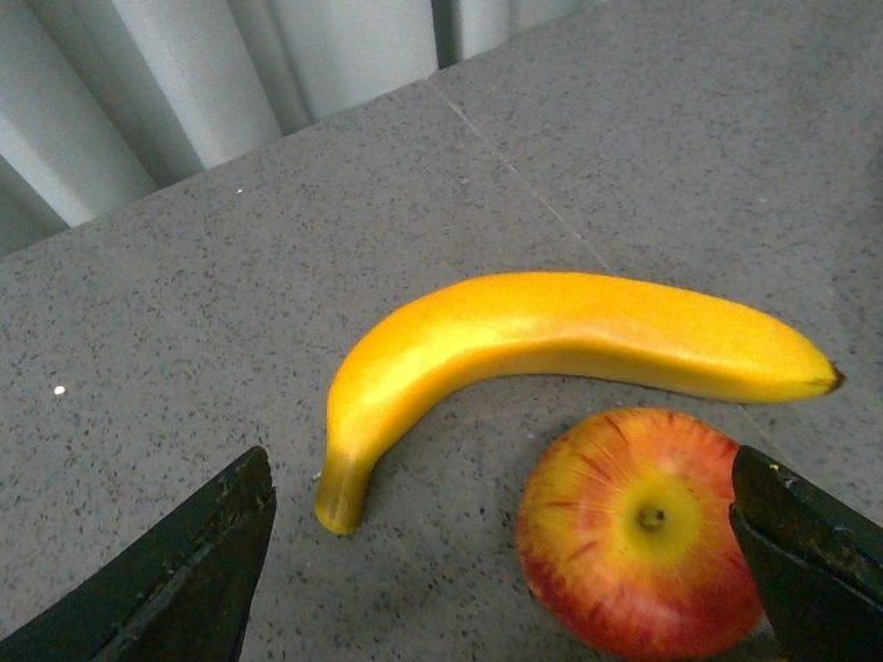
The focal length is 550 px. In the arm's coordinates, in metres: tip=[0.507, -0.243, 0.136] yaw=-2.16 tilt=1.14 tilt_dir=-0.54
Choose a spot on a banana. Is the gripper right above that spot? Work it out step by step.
Banana: pixel (531, 323)
Where the gripper would land: (492, 578)
Offset right in the picture ≈ 0.018 m
Offset up in the picture ≈ 0.079 m
Picture right, in the arm's axes = (cos(yaw), sin(yaw)) = (cos(-2.16), sin(-2.16)) = (-0.556, -0.831)
Picture up, in the arm's axes = (-sin(yaw), cos(yaw)) = (0.831, -0.556)
Move = offset right · picture right + offset up · picture up = 0.018 · (-0.556, -0.831) + 0.079 · (0.831, -0.556) = (0.056, -0.059) m
Target = tip + move = (0.507, -0.243) + (0.056, -0.059) = (0.563, -0.302) m
Distance to move = √(0.056² + (-0.059)²) = 0.081 m
Lined up (within 0.02 m)? 0.081 ≥ 0.02, so no
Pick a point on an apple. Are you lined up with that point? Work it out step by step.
Apple: pixel (629, 552)
Where the gripper would land: (492, 578)
Offset right in the picture ≈ 0.033 m
Offset up in the picture ≈ -0.006 m, ignoring height (the point only appears above the landing spot because of the viewpoint)
Picture right, in the arm's axes = (cos(yaw), sin(yaw)) = (cos(-2.16), sin(-2.16)) = (-0.556, -0.831)
Picture up, in the arm's axes = (-sin(yaw), cos(yaw)) = (0.831, -0.556)
Move = offset right · picture right + offset up · picture up = 0.033 · (-0.556, -0.831) + (-0.006) · (0.831, -0.556) = (-0.023, -0.024) m
Target = tip + move = (0.507, -0.243) + (-0.023, -0.024) = (0.484, -0.267) m
Distance to move = √((-0.023)² + (-0.024)²) = 0.033 m
Lined up (within 0.02 m)? 0.033 ≥ 0.02, so no
